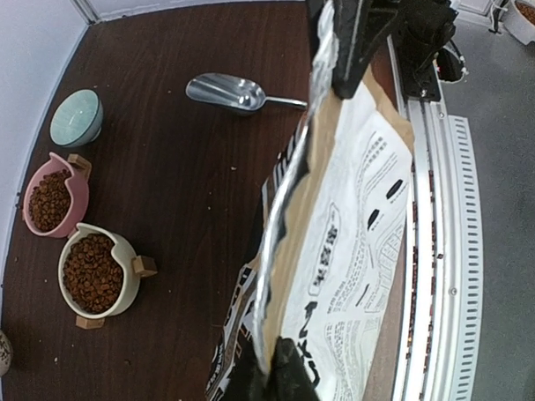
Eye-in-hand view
Query: Where do I need to move, side to side and up and down, to be pointing at the silver metal scoop @ [226, 92]?
[A] 6cm right, 6cm up
[B] 6cm left, 6cm down
[C] 6cm left, 6cm up
[D] 6cm right, 6cm down
Result: C
Query: left/right distance from the fingertips to the pink ceramic bowl @ [80, 197]
[A] 29cm left
[B] 29cm right
Result: A
Query: After going 18cm forward, am I still short of the pink ceramic bowl @ [80, 197]?
[A] No
[B] Yes
Result: B
Query: Give the lateral move that would center the gripper on the cream ceramic bowl @ [130, 276].
[A] 18cm right
[B] 18cm left
Result: B
Query: how far is the pet food @ [91, 272] off the gripper centerline, left or right?
[A] 23cm right
[B] 23cm left
Result: B
Query: how far is the cream ceramic bowl @ [130, 276] in front of gripper along the direction its pointing
[A] 10cm
[B] 4cm
[C] 21cm
[D] 2cm
Result: C
